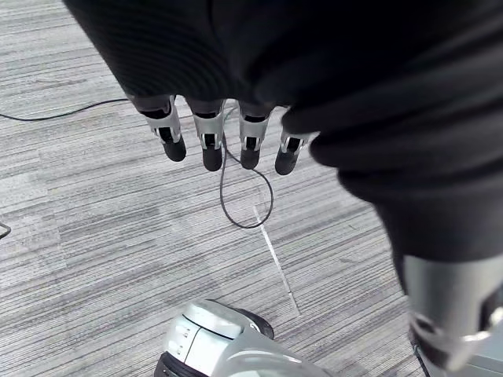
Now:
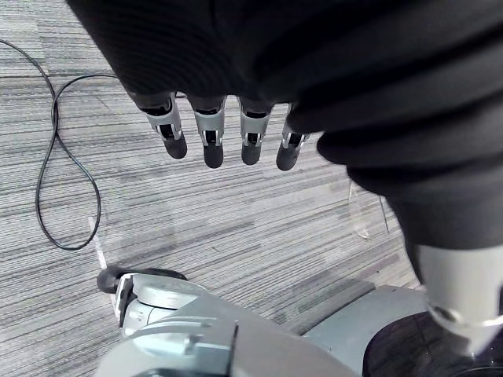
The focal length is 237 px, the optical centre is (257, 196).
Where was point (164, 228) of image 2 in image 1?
[307, 211]
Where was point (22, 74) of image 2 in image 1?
hidden
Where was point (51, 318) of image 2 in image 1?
[241, 283]
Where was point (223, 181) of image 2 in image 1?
hidden
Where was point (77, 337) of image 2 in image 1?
[260, 299]
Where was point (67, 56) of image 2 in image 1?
hidden
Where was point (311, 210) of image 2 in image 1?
hidden
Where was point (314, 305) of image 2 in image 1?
hidden
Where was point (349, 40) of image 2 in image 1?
on the gripper
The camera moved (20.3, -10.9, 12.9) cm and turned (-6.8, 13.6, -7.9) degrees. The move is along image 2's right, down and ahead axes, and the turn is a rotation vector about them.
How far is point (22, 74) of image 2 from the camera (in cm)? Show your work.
Match in image 1: hidden, so can't triangulate
Depth ≈ 49.5 cm
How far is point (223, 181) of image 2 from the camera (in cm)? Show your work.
Match in image 1: hidden, so can't triangulate
Depth ≈ 68.5 cm
